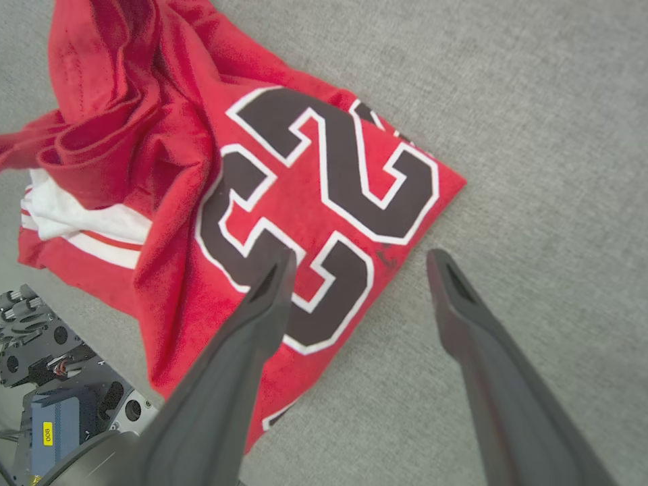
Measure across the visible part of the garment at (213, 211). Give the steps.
Physical span ≈ 15.0 cm
Edges: (54, 91), (358, 320)
Apparent span = √((358 - 54)² + (320 - 91)²) = 381 px
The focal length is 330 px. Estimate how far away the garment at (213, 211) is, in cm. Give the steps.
Depth = focal length × physical span / apparent span = 330 × 15.0 / 381 = 13.0 cm
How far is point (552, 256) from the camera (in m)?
0.14
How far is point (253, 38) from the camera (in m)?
0.17
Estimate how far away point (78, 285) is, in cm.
18.1
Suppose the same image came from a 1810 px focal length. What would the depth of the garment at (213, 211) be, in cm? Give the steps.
Depth = focal length × physical span / apparent span = 1810 × 15.0 / 381 = 71.3 cm
